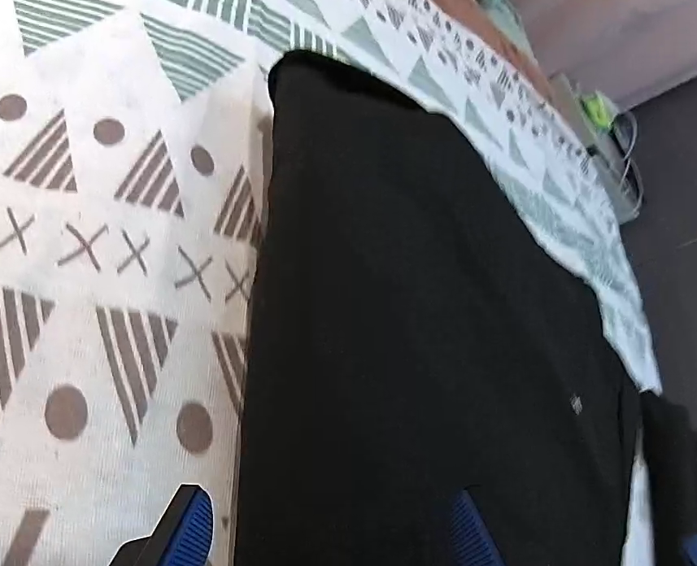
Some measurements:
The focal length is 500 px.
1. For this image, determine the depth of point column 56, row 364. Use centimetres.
13.3
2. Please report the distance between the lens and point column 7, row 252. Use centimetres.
13.6
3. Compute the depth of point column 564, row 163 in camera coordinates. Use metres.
0.711
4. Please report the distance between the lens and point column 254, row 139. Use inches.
9.8
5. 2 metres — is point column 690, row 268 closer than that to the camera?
yep
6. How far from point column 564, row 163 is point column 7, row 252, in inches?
29.4
